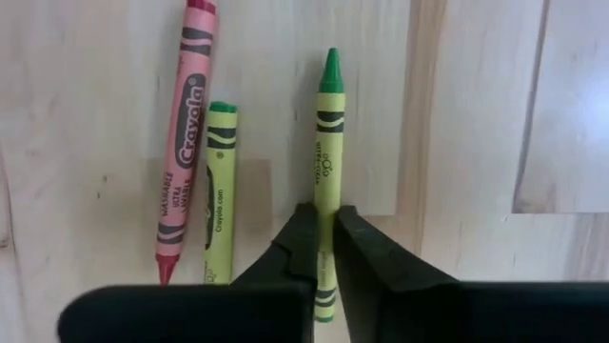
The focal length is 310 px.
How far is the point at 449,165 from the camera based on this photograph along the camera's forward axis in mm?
107

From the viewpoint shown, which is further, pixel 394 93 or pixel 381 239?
pixel 394 93

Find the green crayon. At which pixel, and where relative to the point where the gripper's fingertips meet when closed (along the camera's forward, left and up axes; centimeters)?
(326, 151), offset (-1.3, 0.3, 2.4)

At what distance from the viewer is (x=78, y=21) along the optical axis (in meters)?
0.090

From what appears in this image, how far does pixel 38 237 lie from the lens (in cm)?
10.3

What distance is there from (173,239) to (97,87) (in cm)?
5.3

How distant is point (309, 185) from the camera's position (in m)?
0.106

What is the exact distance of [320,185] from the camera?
9.9cm

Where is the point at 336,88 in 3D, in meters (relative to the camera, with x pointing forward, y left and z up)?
(0.092, -0.010, 0.024)

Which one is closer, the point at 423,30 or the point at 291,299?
the point at 291,299

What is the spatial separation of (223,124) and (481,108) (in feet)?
0.279

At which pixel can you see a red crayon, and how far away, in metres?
(186, 124), 0.094 metres

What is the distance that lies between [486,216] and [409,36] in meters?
0.069

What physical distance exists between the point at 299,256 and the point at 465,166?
0.237 ft

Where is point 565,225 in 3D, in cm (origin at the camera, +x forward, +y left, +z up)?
(11.5, -9.9, -2.1)

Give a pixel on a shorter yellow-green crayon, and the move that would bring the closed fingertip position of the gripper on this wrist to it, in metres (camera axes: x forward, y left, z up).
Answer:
[219,191], offset (-0.012, 0.037, 0.012)

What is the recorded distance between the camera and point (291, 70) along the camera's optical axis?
0.319 ft

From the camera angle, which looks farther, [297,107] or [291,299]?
[297,107]

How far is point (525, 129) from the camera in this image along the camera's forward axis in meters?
0.106

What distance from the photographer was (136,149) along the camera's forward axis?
0.099 m
